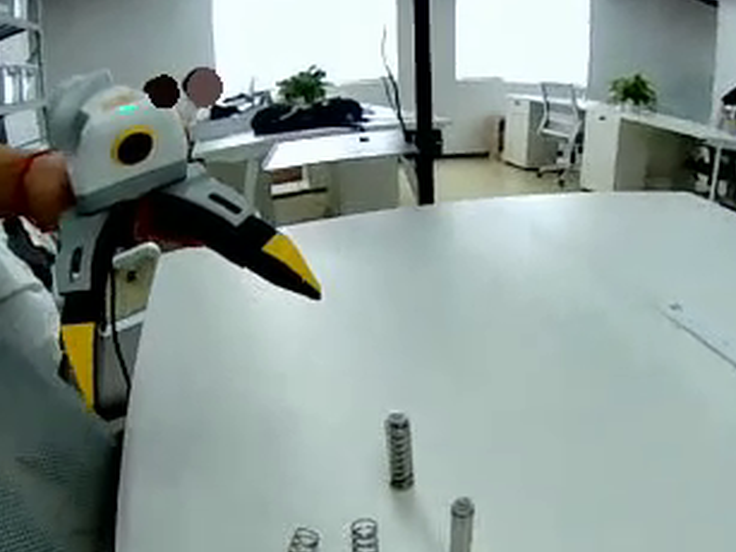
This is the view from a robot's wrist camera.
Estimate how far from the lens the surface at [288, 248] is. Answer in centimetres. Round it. approx. 32 cm
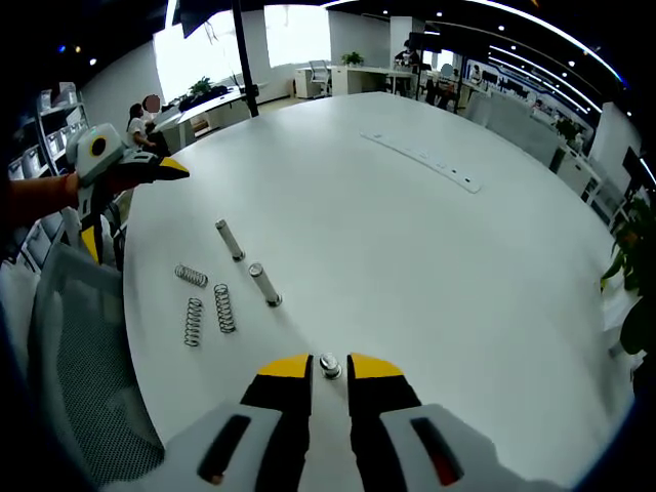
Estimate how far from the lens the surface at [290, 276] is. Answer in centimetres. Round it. approx. 23 cm
